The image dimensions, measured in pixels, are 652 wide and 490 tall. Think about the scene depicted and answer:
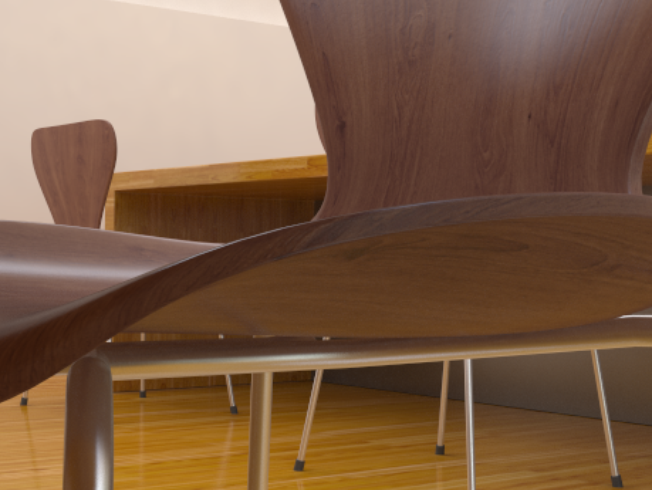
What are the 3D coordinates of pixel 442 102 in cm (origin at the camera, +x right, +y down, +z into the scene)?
(5, -7, 60)

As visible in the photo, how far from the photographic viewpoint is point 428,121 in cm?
61

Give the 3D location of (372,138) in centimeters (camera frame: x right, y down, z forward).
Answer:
(2, -5, 63)

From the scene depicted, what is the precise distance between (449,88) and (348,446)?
2.01m

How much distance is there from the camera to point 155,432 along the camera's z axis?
2.68 m

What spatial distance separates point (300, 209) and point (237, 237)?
26cm

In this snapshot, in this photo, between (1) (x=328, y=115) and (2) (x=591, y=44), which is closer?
(2) (x=591, y=44)

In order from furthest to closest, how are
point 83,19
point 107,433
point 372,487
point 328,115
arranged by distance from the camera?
point 83,19, point 372,487, point 328,115, point 107,433

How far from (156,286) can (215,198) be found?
340 centimetres

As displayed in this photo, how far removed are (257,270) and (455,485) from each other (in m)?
1.91

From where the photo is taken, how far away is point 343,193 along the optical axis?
64 centimetres

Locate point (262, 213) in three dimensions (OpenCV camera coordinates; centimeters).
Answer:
(-19, -9, 378)

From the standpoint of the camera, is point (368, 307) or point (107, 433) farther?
point (368, 307)

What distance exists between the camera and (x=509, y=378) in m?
3.33

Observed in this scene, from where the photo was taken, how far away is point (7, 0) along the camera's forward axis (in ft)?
12.7

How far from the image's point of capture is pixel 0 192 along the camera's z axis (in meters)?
3.84

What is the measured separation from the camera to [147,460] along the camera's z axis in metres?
2.30

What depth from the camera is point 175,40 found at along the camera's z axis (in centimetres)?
428

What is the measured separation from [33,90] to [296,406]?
1419 mm

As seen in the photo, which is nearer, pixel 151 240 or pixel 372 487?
pixel 151 240

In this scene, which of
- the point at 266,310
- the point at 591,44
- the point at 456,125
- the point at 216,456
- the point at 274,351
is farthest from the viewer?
the point at 216,456

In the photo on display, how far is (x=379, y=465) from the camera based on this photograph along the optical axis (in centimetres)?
233

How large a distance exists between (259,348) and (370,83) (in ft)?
0.65
